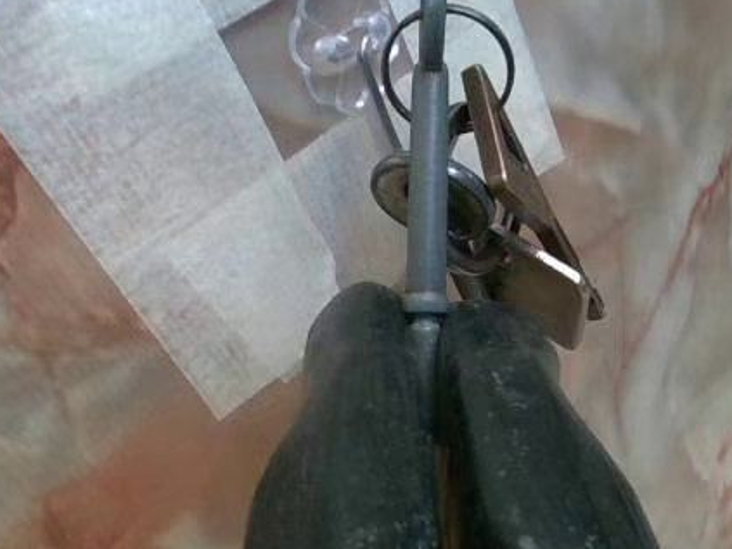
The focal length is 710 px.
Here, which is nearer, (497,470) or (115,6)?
(497,470)

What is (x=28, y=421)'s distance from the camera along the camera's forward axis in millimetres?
104

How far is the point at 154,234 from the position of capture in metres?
0.110

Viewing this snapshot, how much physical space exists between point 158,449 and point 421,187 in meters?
0.061

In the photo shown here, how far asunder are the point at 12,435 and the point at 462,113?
3.43 inches

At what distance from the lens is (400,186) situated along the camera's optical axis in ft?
0.400

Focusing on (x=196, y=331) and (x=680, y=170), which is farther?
(x=680, y=170)

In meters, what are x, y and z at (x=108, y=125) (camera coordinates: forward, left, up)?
(0.104, 0.038, 0.022)

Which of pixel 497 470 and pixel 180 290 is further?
pixel 180 290

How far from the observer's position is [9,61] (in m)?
0.095

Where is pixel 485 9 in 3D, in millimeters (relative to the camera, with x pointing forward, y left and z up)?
(144, -24, 54)

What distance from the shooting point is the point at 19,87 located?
0.096m

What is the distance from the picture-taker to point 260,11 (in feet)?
0.376

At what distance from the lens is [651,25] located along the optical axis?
18.1 centimetres

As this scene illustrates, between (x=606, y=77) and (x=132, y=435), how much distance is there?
0.136 meters

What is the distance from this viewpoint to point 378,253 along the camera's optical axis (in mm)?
136

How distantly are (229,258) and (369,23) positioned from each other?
0.050 m
